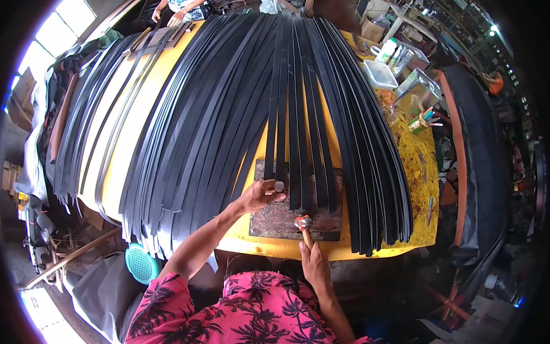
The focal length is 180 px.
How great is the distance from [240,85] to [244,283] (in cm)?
70.7

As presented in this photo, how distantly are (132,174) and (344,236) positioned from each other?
824mm

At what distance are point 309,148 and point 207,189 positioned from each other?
1.204ft

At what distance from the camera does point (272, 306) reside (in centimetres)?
34.1

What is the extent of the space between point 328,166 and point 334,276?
3.652 feet

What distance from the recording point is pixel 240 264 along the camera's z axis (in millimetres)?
634

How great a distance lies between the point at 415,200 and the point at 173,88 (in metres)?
1.152

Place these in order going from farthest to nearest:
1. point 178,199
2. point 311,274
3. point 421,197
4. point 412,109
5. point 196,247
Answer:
point 412,109, point 421,197, point 178,199, point 311,274, point 196,247

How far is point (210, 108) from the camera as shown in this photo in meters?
0.611

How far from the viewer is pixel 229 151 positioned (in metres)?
0.588

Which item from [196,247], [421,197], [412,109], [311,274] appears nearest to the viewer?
[196,247]

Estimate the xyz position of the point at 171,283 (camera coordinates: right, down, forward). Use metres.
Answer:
(-0.182, 0.194, 0.232)

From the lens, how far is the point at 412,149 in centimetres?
64.6

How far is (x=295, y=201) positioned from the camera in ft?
1.766

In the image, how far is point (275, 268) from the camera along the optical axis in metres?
0.594

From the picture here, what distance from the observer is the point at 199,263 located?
36.0 cm

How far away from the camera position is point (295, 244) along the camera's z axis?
0.543m

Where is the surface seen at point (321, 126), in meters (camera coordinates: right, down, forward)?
(0.169, -0.170, 0.632)

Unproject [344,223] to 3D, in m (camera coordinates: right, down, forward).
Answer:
(0.235, 0.172, 0.558)

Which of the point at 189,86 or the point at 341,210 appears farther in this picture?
the point at 189,86

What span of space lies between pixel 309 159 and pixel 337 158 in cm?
10.3

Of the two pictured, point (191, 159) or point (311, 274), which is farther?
point (191, 159)

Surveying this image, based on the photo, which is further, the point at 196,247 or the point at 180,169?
the point at 180,169
